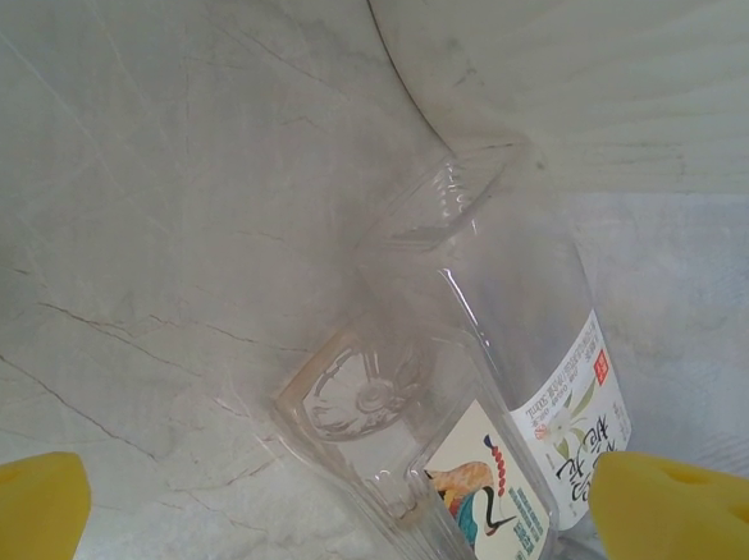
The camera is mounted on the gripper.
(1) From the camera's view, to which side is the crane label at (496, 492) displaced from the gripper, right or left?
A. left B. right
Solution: B.
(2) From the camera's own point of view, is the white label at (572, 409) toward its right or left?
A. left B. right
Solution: B.
